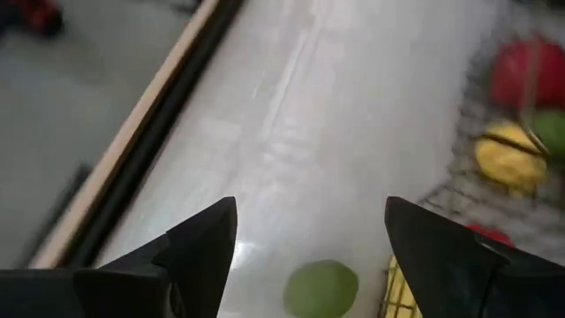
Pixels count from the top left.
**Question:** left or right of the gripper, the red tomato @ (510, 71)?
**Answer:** right

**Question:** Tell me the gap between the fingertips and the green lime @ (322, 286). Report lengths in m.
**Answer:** roughly 0.125 metres

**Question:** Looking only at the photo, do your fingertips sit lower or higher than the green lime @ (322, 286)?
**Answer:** higher

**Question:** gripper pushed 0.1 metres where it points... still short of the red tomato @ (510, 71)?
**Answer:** yes

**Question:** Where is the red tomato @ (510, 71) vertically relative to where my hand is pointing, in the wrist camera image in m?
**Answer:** 0.044 metres up

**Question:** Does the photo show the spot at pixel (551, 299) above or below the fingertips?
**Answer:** below

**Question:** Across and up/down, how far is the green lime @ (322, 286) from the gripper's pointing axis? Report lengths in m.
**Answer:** 0.017 metres right, then 0.102 metres down

